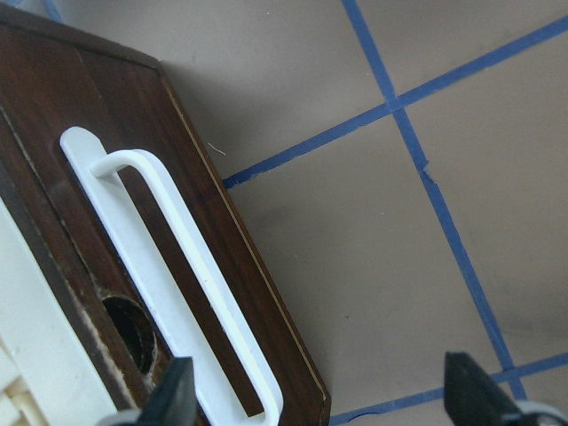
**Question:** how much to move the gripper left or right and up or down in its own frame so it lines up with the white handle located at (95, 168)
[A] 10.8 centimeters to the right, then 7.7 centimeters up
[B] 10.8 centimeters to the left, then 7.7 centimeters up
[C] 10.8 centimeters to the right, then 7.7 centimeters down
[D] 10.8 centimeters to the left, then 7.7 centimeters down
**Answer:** B

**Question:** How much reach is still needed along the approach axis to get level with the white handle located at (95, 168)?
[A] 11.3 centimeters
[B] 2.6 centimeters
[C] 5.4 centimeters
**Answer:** C

